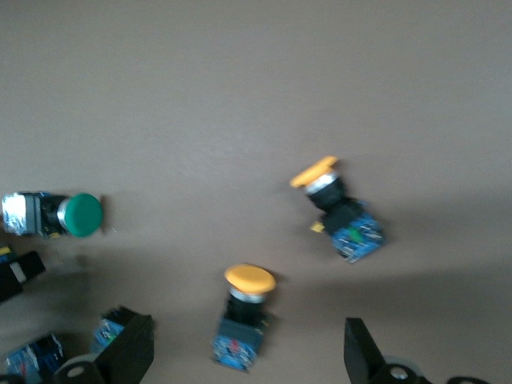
Question: Pushing the green button at (83, 214) from its left side in the image, would it travel toward the edge or the middle of the photo?
Answer: the middle

Question: Is this statement false or true: the green button at (83, 214) is not to the left of the orange-yellow-capped button at (250, 279)?
Answer: false

